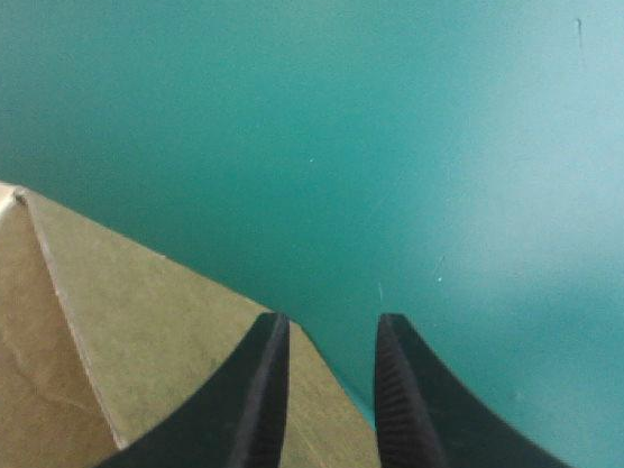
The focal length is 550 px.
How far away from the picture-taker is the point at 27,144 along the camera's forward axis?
41.8 cm

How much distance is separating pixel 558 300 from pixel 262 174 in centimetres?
16.7

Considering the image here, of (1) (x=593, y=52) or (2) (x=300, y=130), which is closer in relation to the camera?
(1) (x=593, y=52)

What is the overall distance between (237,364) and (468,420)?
0.039m

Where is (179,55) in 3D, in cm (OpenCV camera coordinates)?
(-8.5, -11.4, 35.3)

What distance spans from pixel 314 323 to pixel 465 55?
0.509 feet

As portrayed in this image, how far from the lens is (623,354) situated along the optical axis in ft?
0.747

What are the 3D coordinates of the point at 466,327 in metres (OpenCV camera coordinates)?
(0.071, 0.043, 0.257)

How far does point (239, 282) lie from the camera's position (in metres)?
0.319

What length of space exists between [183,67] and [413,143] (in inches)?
6.47

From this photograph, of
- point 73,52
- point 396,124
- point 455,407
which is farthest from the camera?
point 73,52

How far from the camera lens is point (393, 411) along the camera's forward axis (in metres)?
0.099

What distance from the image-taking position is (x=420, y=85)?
27.4cm

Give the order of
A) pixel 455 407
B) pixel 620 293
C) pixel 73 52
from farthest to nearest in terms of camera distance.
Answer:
pixel 73 52 > pixel 620 293 > pixel 455 407

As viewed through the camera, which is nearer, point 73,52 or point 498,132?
point 498,132

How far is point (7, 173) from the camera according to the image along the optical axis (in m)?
0.419

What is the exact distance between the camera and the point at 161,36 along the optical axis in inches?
14.24

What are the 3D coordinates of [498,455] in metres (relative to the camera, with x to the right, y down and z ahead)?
(0.023, 0.028, 0.071)

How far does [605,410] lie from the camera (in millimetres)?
230

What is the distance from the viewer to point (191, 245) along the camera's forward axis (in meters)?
0.338

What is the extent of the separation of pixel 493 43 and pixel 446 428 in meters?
0.226

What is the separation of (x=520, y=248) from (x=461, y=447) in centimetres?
19.1

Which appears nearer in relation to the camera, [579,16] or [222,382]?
[222,382]
